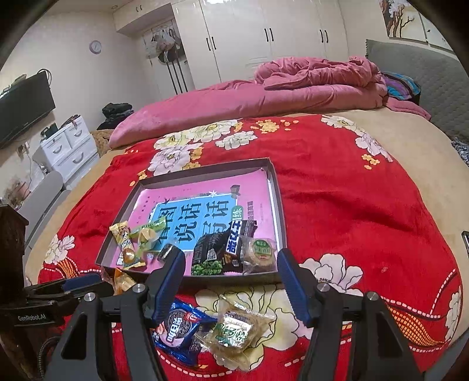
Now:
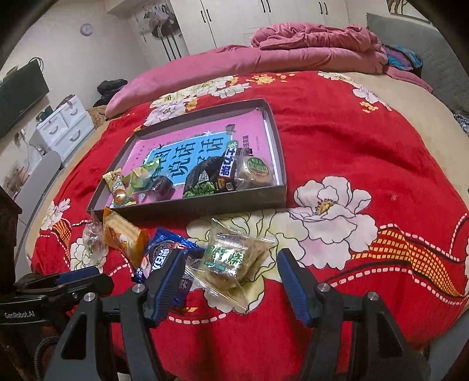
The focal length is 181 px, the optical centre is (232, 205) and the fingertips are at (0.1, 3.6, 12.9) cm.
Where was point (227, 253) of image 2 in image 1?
[234, 331]
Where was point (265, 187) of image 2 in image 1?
[267, 272]
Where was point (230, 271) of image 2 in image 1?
[236, 345]
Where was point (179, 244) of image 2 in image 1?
[191, 314]
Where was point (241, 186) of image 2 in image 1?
[246, 270]
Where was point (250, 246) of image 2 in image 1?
[253, 324]
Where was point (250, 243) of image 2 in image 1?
[253, 320]
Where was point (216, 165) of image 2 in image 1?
[222, 240]
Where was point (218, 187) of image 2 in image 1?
[225, 262]
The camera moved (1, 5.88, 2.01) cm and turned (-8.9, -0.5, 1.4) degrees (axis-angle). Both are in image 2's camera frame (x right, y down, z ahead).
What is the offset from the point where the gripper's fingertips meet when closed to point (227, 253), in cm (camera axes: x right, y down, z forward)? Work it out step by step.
Match in image 1: (234, 331)
Lens distortion: too large to triangulate
Estimated depth ≈ 13.9 cm
Right of the camera = (x − centre x) × depth ÷ focal length = (227 − 232) × 13.9 ÷ 181 = -0.4 cm
Down from the camera = (y − centre y) × depth ÷ focal length = (253 − 205) × 13.9 ÷ 181 = 3.7 cm
From the fingertips = (right, down, depth) − fingertips = (-0.4, 3.7, 13.9) − (0.1, 3.6, 12.9) = (-0.5, 0.1, 1.0) cm
Between the fingers? maybe
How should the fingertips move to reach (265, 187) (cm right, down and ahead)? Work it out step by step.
Match in image 1: (267, 272)
Lens distortion: too large to triangulate
Estimated depth ≈ 16.8 cm
Right of the camera = (x − centre x) × depth ÷ focal length = (265 − 232) × 16.8 ÷ 181 = 3.1 cm
Down from the camera = (y − centre y) × depth ÷ focal length = (187 − 205) × 16.8 ÷ 181 = -1.7 cm
From the fingertips = (right, down, depth) − fingertips = (3.1, -1.7, 16.8) − (0.1, 3.6, 12.9) = (3.0, -5.3, 3.9) cm
Between the fingers? no
